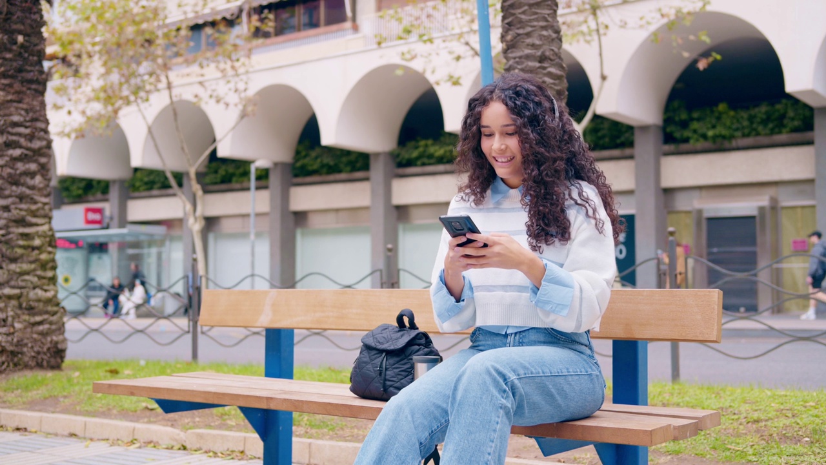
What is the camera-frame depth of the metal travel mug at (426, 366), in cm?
317.8
